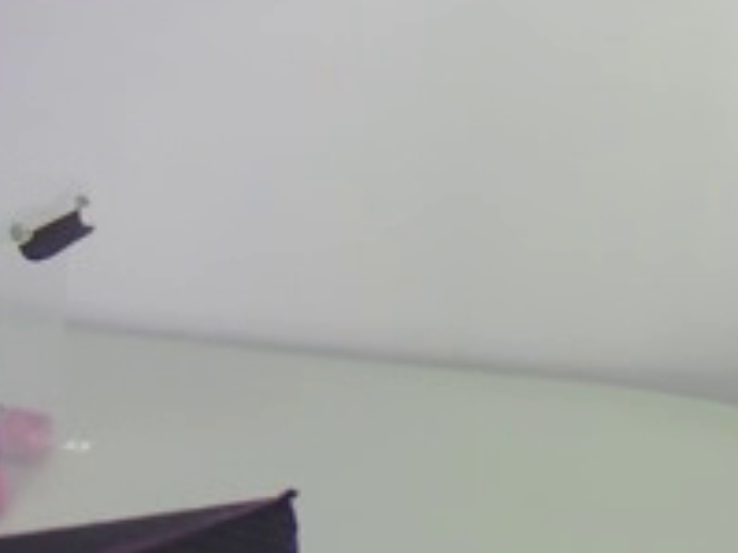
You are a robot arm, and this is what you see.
Prompt: Report the depth value at point <105, 161>. I need it in m. Number only.
Response: 0.816

Prompt: How far back from the lens is point <506, 157>? I need it in m. Number only.
Response: 0.776

Prompt: What is the distance between the camera and point <587, 61>? I need it in m. Number only.
Response: 0.749

